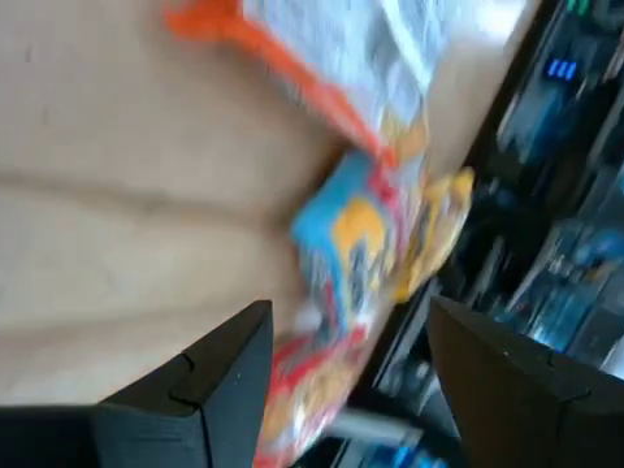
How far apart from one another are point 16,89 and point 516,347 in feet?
0.39

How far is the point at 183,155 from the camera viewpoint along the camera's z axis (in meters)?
0.15

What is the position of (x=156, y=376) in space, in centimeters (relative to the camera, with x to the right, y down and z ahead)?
(-2.5, 2.2, 6.6)

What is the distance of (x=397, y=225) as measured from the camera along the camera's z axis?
10.08 inches

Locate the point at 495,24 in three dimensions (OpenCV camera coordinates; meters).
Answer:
(0.166, -0.190, 0.381)

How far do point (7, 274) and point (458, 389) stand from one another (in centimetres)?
11.9

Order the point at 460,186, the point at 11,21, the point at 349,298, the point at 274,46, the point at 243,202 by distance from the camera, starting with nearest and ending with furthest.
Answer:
1. the point at 11,21
2. the point at 274,46
3. the point at 243,202
4. the point at 349,298
5. the point at 460,186

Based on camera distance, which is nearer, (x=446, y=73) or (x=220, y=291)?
(x=220, y=291)

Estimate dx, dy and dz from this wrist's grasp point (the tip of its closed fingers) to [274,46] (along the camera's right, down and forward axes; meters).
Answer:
(-0.020, -0.075, 0.014)

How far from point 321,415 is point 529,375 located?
26.2 centimetres

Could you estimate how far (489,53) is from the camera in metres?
0.41

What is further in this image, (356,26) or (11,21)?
(356,26)

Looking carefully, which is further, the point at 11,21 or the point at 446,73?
the point at 446,73

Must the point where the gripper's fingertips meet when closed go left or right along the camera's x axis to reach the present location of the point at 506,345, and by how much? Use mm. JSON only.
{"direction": "right", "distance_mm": 26}

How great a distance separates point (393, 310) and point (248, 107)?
0.46 metres

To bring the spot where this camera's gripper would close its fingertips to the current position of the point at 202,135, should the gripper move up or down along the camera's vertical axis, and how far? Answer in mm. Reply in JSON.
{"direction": "up", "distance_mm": 55}

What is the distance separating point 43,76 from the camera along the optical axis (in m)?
0.10

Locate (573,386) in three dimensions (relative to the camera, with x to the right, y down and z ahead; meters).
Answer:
(0.038, 0.022, 0.061)

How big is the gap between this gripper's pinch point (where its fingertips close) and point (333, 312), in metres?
0.18

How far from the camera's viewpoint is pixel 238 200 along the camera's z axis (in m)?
0.18

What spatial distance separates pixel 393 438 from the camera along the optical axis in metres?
0.54

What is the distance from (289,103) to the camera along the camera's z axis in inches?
7.20

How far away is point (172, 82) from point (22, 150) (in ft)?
0.15

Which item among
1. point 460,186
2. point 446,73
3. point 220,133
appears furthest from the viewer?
point 460,186

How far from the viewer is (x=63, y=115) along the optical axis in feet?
0.35

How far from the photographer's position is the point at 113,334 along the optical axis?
0.16 meters

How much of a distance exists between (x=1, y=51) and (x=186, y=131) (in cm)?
5.8
